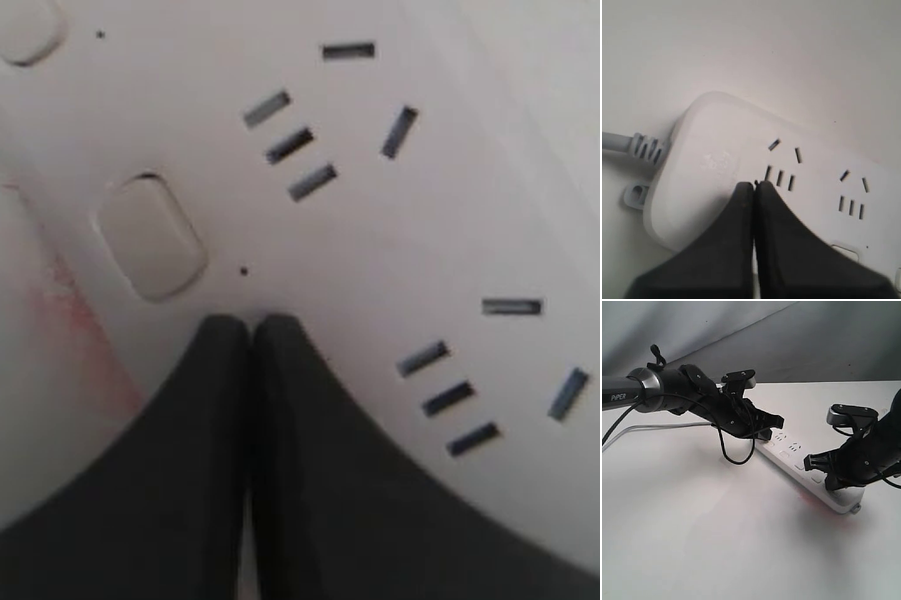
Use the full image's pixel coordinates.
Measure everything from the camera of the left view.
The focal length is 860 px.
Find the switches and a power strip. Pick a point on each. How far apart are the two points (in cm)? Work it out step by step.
Switches: pixel (147, 237), depth ≈ 13.3 cm
Power strip: pixel (419, 222), depth ≈ 12.3 cm
Offset across the image ≈ 4.0 cm
Depth offset = 13.3 - 12.3 = 1.0 cm
Straight-line distance = sqrt(offset across the image^2 + depth offset^2) = sqrt(4.0^2 + 1.0^2) = 4.1 cm
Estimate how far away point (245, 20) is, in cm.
12.8
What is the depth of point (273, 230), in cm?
12.7
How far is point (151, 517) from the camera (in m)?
0.07
